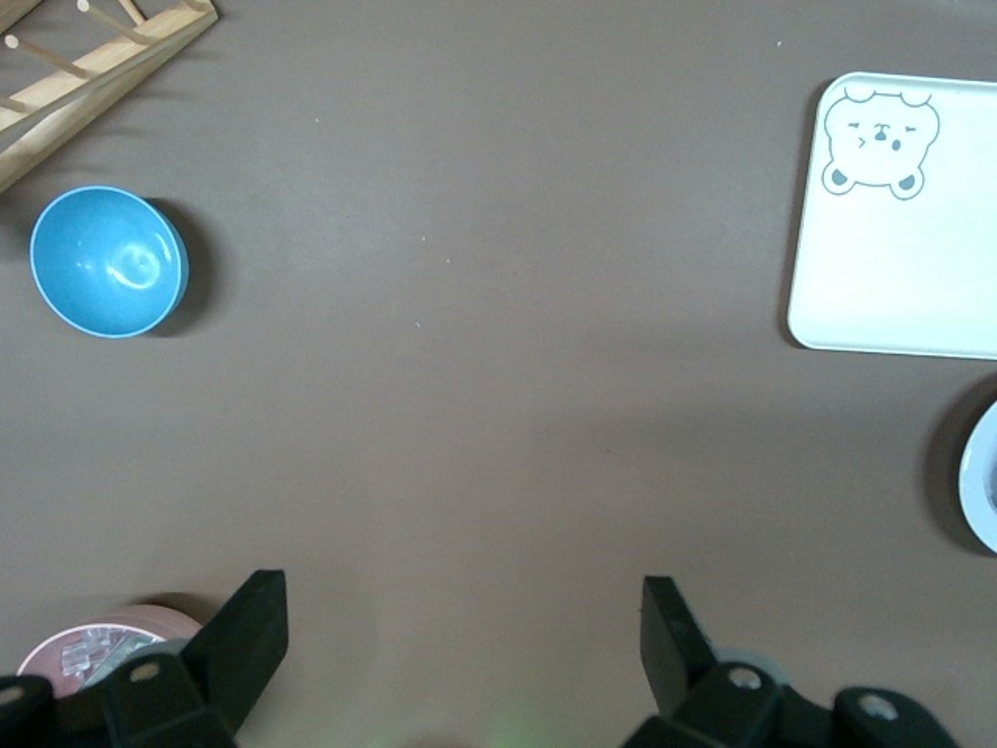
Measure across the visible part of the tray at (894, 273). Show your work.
Actual size ≈ 27.0 cm
Edge pixels: (891, 353), (907, 77)
Size in the image = √((907 - 891)² + (353 - 77)²) = 276 px
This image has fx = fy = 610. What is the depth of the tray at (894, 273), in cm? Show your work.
Depth = focal length · actual size / size in the image = 610 · 27.0 / 276 = 59.7 cm
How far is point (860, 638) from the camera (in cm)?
69.1
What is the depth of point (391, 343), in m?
0.614
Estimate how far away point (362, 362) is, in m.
0.616
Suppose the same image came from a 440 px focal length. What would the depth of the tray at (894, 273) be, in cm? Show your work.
Depth = focal length · actual size / size in the image = 440 · 27.0 / 276 = 43.0 cm
